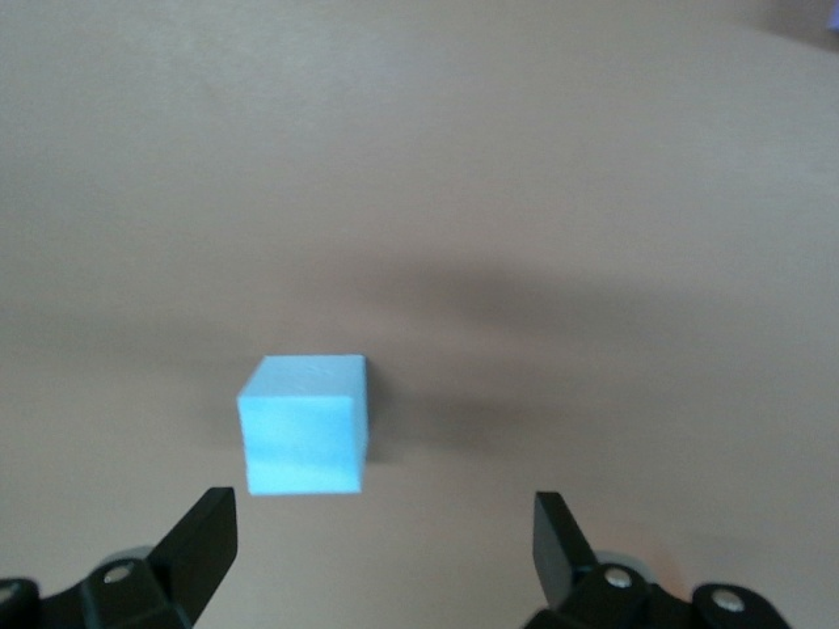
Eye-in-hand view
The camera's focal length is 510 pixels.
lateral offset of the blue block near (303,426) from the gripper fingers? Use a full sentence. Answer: Compared with the fingertips, the blue block near (303,426) sits off to the side by 5.2 centimeters to the left.
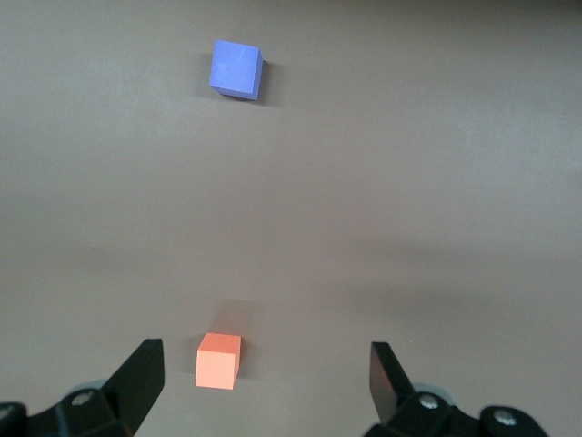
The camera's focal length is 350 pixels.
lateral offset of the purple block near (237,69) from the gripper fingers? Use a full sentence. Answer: Compared with the fingertips, the purple block near (237,69) sits off to the side by 6.1 centimeters to the left.
